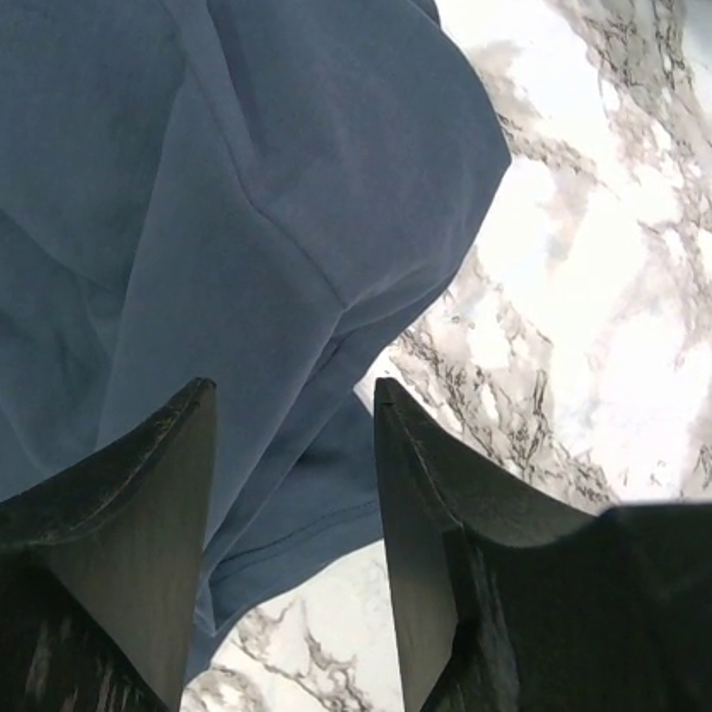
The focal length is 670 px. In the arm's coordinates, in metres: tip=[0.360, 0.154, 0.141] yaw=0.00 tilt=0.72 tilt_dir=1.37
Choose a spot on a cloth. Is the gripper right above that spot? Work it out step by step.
Cloth: at (197, 149)
Where the gripper would land: (269, 343)
Error right in the picture ≈ -0.019 m
Error up in the picture ≈ 0.057 m
Picture right, in the arm's axes = (cos(yaw), sin(yaw)) = (cos(0.00), sin(0.00)) = (1.000, 0.000)
Picture up, in the arm's axes = (-sin(yaw), cos(yaw)) = (0.000, 1.000)
Move = error right × picture right + error up × picture up = -0.019 × (1.000, 0.000) + 0.057 × (0.000, 1.000) = (-0.019, 0.057) m
New position = tip + move = (0.360, 0.154) + (-0.019, 0.057) = (0.341, 0.211) m
Distance to move = √((-0.019)² + 0.057²) = 0.060 m
Lined up (within 0.02 m)? 0.060 ≥ 0.02, so no
